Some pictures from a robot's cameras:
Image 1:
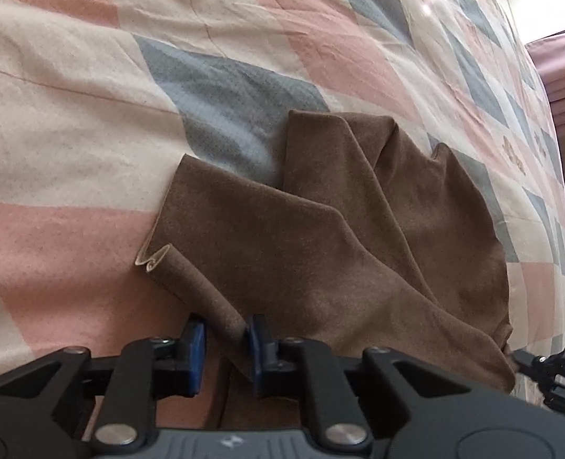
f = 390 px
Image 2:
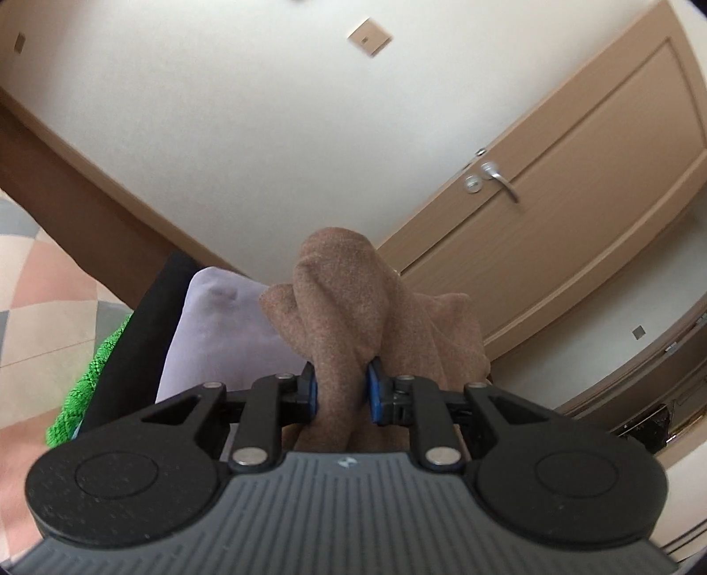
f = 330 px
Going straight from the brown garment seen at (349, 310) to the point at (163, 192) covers 1.290m.
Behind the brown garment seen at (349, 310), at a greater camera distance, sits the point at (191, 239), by 1.133m.
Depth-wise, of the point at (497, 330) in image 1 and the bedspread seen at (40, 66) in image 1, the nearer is the bedspread seen at (40, 66) in image 1.
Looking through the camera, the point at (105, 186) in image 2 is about 1.105m away.
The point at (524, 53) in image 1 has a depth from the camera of 0.931m.
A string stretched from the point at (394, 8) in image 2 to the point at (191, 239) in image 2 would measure 1.152m.
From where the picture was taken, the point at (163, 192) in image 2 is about 1.132m away.
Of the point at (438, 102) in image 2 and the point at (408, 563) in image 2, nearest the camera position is the point at (408, 563) in image 2.
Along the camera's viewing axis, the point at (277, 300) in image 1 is 0.181m out.
